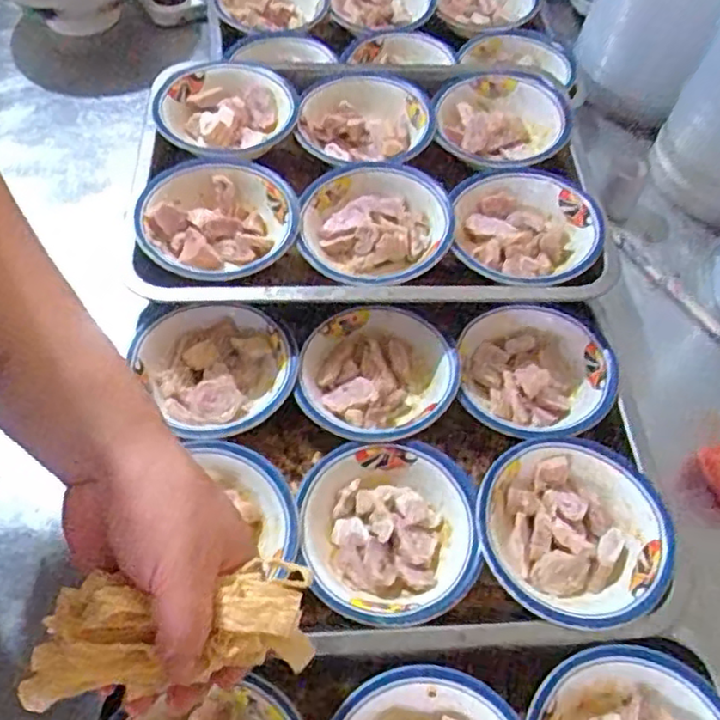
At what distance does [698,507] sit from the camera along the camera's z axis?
20.52 inches

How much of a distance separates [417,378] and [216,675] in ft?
0.91

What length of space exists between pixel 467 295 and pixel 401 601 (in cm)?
22.4

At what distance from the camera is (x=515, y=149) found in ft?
2.07

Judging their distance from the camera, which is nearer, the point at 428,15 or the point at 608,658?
the point at 608,658

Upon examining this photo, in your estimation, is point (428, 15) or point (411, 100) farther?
point (428, 15)

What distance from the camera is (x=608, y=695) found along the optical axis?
1.390 feet

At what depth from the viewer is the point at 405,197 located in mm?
564

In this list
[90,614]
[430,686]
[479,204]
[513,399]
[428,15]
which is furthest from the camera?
[428,15]

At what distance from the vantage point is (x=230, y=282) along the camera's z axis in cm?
50.9

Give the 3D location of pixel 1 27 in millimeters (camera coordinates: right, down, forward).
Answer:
(-407, -377, 770)

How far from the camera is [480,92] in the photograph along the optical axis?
25.73 inches

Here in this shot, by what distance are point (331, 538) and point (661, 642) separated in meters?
0.22

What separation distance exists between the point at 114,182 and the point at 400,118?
28.3 centimetres

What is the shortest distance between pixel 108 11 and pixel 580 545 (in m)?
0.73

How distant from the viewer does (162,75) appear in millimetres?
626

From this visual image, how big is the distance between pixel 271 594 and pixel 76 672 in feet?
0.33

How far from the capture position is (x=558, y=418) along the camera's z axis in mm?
526

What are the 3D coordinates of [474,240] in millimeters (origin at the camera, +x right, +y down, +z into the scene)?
(97, -101, 573)

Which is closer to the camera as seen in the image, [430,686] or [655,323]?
[430,686]

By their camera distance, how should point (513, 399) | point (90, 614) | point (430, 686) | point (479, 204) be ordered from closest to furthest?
point (90, 614) < point (430, 686) < point (513, 399) < point (479, 204)

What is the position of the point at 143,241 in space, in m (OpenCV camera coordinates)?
(-0.164, -0.090, 0.516)

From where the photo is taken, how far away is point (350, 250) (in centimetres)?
55.8
